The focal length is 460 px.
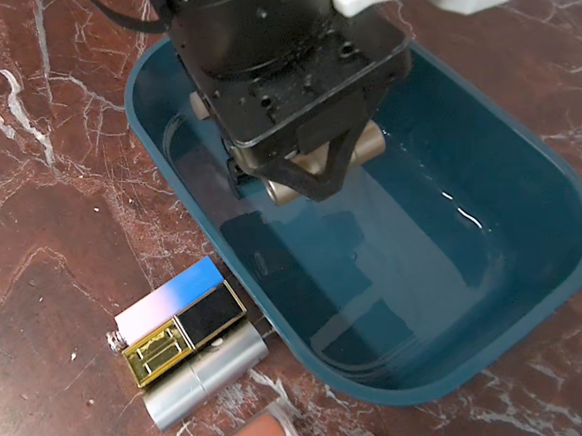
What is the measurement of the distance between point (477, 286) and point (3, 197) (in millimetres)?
324

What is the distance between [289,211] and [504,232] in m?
0.122

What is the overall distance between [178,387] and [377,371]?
0.373 ft

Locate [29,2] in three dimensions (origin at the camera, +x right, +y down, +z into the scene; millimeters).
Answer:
(-248, -196, 391)

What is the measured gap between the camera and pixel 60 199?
1.030 ft

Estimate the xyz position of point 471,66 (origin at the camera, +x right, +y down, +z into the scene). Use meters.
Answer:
(0.123, -0.105, 0.392)

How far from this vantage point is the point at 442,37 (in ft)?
1.315

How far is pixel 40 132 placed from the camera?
335 millimetres

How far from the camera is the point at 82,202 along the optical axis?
31.4cm

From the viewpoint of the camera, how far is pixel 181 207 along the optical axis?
322 mm

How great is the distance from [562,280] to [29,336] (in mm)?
290

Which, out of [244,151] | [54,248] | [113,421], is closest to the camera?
[244,151]

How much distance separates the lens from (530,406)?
298mm

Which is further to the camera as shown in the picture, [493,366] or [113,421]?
[493,366]

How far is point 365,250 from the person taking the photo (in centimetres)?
32.1

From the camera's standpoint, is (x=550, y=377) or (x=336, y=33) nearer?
(x=336, y=33)

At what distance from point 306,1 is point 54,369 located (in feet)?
0.799

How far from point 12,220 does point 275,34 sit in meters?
0.249

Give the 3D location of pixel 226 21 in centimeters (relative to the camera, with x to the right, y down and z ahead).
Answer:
(-2.2, -6.2, 15.6)

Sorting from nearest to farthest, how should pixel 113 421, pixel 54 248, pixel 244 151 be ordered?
pixel 244 151 < pixel 113 421 < pixel 54 248

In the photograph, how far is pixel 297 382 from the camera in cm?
28.6

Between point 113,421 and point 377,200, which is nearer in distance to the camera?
point 113,421

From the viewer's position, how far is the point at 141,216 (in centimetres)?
31.5
